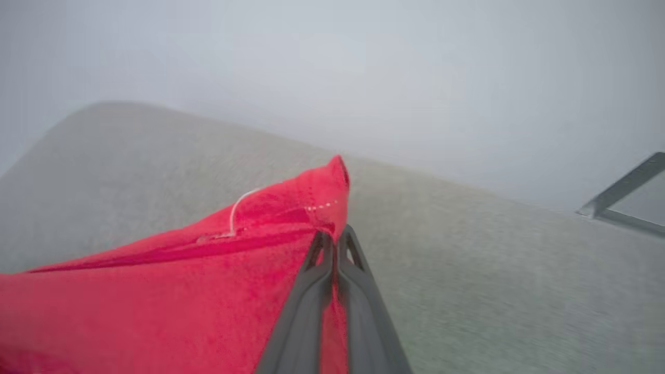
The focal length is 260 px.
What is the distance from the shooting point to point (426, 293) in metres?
0.188

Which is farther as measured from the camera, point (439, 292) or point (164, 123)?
point (164, 123)

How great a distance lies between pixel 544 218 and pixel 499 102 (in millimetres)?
151

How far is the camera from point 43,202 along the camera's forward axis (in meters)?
0.289

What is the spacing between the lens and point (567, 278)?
0.184 m

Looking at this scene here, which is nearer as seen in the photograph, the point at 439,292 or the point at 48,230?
the point at 439,292

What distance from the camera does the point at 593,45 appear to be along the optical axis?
0.702ft

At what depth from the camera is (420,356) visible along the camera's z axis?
168mm

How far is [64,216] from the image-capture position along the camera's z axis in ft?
0.887

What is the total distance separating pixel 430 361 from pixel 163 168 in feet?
1.021

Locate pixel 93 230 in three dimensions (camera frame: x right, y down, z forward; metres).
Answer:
(-0.240, 0.044, 0.253)

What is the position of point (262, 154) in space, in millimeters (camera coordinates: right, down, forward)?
(-74, -35, 279)

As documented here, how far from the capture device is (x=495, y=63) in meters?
0.260

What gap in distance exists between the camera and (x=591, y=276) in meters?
0.183

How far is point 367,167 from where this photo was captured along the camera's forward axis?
25.8 centimetres

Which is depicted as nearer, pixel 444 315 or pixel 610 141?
pixel 444 315

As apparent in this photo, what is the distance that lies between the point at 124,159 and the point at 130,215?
0.089m

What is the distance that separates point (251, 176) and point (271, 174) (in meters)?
0.022

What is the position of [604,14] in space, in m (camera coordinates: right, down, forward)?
(0.224, -0.141, 0.192)

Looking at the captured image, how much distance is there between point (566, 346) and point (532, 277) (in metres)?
0.047

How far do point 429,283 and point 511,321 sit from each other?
58 millimetres
